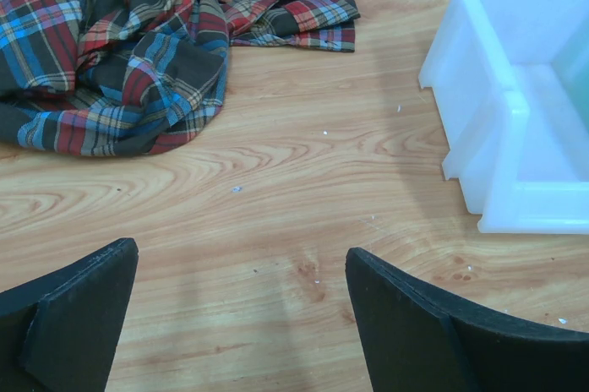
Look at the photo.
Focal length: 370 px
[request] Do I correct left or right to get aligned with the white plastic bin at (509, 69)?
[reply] Right.
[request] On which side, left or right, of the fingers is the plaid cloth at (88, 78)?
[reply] Left.
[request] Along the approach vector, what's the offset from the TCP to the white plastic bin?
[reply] 0.101 metres.
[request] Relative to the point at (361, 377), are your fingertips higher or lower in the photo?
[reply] Higher.
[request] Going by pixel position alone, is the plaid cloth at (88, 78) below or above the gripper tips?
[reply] Above.
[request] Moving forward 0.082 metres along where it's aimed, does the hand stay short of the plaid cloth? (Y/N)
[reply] Y.
